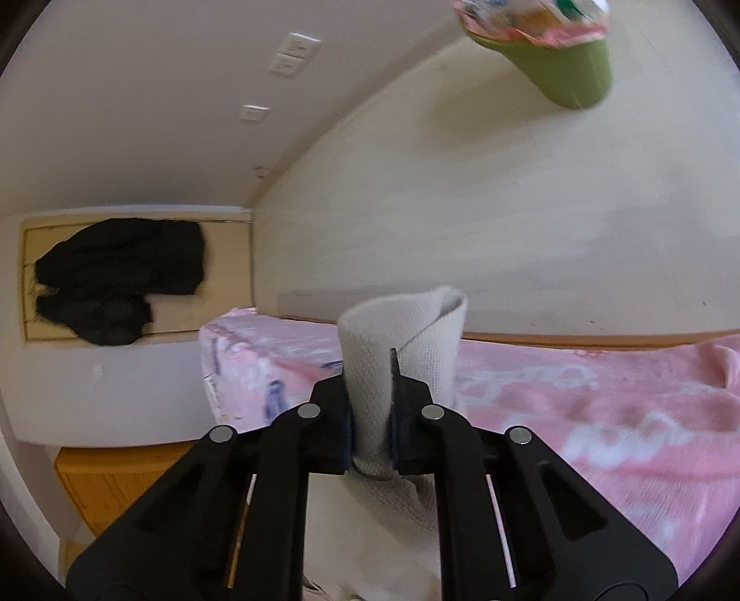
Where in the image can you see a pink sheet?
[601, 416]

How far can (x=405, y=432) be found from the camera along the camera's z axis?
0.252ft

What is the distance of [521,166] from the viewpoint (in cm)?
50.2

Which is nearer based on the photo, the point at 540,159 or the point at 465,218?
the point at 540,159

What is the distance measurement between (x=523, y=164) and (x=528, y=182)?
0.147 ft

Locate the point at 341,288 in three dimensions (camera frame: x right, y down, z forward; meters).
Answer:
(-0.097, -0.016, 1.080)

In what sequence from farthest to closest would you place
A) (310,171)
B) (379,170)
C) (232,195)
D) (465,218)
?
(232,195) > (310,171) > (379,170) > (465,218)

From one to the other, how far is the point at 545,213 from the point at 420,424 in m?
0.552

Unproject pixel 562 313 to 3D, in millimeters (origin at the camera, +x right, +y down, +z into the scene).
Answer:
(369, 39, 451)

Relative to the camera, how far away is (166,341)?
1628 mm

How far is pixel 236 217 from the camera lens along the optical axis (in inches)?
77.84

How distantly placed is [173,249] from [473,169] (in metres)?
1.742

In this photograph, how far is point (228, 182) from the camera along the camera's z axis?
1.493 meters

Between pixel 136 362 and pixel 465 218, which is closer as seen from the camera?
pixel 465 218

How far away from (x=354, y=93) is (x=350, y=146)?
8.48 inches

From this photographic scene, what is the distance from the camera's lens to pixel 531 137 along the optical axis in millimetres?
470

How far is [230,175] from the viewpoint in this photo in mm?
1413

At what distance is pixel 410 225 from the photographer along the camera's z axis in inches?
30.66
